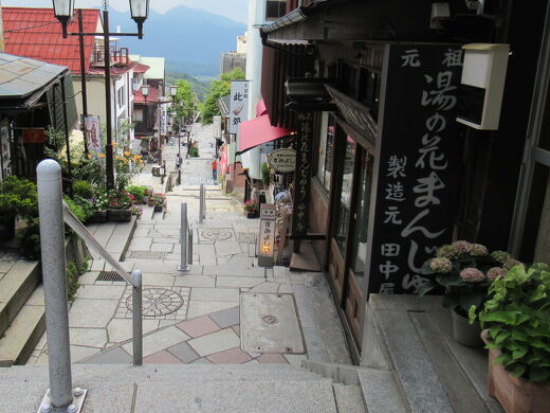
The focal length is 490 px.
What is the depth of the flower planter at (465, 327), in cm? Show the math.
Edge pixels: (451, 310), (480, 345)
Actual size ≈ 31.9 cm
Size in pixels = √((480 - 451)² + (345 - 310)²) = 45 px
Distance from the camera = focal length × actual size / size in pixels = 490 × 31.9 / 45 = 347.4 cm
